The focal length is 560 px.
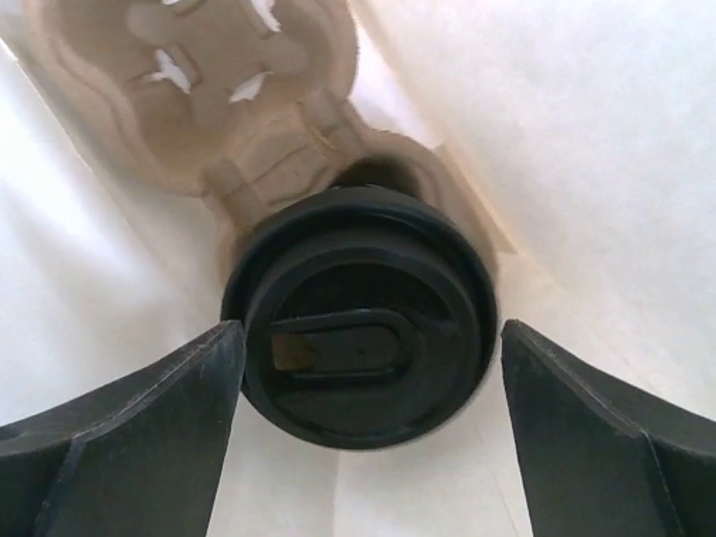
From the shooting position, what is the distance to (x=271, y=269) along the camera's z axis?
0.527 ft

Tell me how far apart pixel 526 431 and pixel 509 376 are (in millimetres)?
19

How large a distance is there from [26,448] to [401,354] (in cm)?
11.2

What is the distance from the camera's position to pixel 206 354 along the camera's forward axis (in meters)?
0.12

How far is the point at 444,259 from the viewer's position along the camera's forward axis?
0.529 feet

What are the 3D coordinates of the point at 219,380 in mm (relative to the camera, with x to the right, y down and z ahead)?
(-32, 25, 128)

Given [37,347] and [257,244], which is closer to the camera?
[257,244]

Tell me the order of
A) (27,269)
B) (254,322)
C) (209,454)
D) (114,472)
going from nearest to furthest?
(114,472), (209,454), (254,322), (27,269)

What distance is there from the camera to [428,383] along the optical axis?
16.7cm

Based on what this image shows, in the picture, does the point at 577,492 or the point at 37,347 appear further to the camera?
the point at 37,347

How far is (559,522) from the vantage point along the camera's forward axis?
0.10 metres

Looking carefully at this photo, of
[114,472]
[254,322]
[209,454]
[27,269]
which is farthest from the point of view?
[27,269]

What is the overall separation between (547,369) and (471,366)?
58 millimetres

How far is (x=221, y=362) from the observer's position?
0.13 meters

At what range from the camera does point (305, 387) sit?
0.17 meters

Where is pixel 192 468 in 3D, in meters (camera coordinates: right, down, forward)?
(-0.033, 0.040, 0.111)

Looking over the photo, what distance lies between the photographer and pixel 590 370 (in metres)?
0.10

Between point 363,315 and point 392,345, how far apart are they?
0.01 metres

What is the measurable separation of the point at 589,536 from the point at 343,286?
0.09 meters

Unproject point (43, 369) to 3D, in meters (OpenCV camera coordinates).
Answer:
(-0.133, 0.043, 0.239)

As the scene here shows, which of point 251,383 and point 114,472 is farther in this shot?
point 251,383

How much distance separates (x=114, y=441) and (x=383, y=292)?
91mm

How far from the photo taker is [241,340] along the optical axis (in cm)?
14.9
